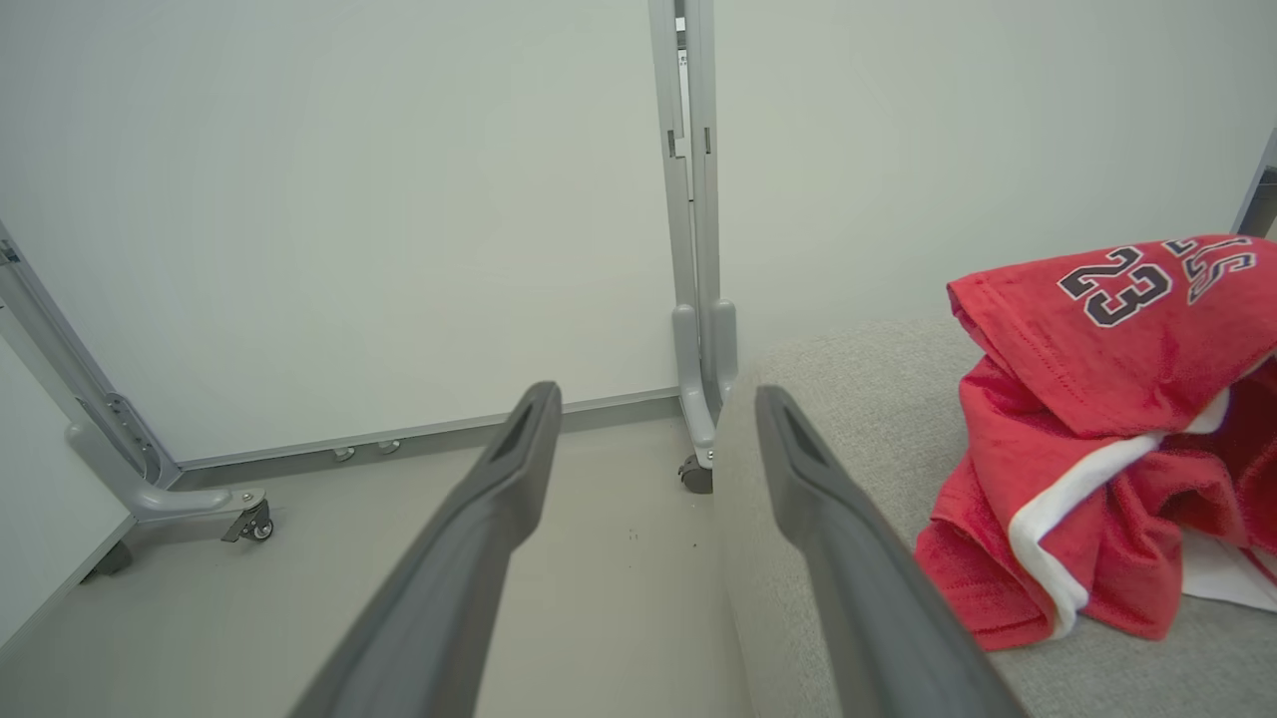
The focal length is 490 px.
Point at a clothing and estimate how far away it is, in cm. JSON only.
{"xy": [1106, 418], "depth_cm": 19.9}
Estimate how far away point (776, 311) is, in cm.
81.9
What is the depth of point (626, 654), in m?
0.563
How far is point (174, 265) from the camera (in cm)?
69.6
